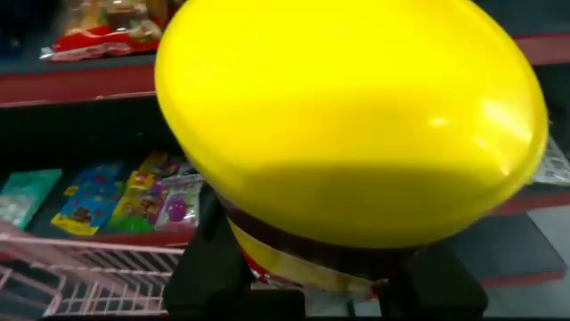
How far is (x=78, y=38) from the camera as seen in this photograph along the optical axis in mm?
407

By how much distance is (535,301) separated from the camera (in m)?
1.037

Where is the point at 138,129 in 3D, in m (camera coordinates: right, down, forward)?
(-0.409, -0.102, 0.814)

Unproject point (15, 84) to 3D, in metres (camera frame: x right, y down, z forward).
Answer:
(-0.375, -0.115, 0.403)

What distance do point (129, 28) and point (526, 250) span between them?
1.389m

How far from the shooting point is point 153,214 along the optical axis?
28.04 inches

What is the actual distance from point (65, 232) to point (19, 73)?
0.428 m

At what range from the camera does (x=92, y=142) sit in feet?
2.702

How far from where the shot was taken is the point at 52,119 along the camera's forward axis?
0.761 metres

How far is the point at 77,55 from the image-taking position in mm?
410

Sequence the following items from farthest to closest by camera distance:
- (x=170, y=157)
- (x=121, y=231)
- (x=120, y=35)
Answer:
1. (x=170, y=157)
2. (x=121, y=231)
3. (x=120, y=35)

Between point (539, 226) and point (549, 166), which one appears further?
point (539, 226)

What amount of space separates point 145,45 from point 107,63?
0.058 meters

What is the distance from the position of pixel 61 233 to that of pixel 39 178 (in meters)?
0.213

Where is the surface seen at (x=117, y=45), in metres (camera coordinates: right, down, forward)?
(-0.235, -0.170, 0.406)

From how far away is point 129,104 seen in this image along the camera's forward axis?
2.465ft

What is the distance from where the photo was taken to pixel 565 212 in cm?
125.0

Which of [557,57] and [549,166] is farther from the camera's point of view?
[549,166]

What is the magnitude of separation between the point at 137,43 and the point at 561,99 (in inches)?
47.22

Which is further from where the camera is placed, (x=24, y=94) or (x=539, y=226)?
(x=539, y=226)

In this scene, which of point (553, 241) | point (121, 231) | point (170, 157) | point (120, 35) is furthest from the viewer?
point (553, 241)

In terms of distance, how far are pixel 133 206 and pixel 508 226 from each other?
1.333m

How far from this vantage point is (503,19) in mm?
443
